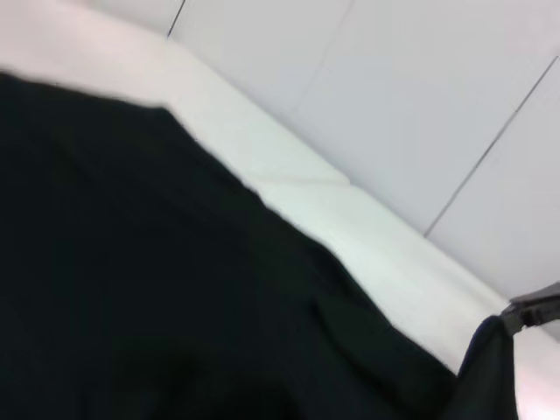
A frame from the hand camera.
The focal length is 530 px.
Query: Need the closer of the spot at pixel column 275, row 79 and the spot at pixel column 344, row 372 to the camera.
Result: Checking the spot at pixel column 275, row 79 against the spot at pixel column 344, row 372, the one with less depth is the spot at pixel column 344, row 372.
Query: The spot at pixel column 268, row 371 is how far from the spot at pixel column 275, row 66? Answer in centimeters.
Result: Between the spot at pixel column 275, row 66 and the spot at pixel column 268, row 371, the distance is 84.4 cm.
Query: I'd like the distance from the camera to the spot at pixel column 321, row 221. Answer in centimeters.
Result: The spot at pixel column 321, row 221 is at a depth of 75.1 cm.
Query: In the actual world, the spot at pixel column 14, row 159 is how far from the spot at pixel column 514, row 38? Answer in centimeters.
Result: Between the spot at pixel column 14, row 159 and the spot at pixel column 514, row 38, the distance is 80.3 cm.
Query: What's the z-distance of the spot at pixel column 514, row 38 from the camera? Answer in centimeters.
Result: Along the camera's viewing axis, the spot at pixel column 514, row 38 is 90.1 cm out.
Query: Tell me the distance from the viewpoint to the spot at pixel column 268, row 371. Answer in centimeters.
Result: Measured from the camera, the spot at pixel column 268, row 371 is 40.1 cm away.
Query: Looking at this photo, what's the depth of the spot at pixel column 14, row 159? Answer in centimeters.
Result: Measured from the camera, the spot at pixel column 14, row 159 is 45.8 cm away.
